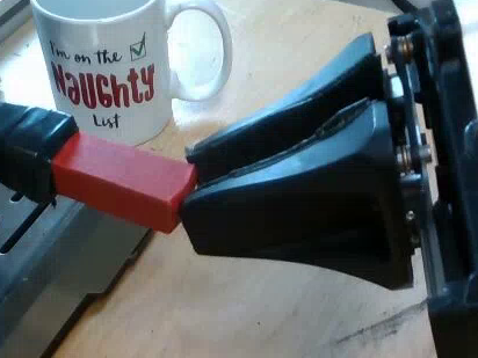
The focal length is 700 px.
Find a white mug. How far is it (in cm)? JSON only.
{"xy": [101, 36], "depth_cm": 41.7}
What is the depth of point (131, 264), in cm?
41.4
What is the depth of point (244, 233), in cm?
22.1
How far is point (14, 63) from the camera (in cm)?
54.9
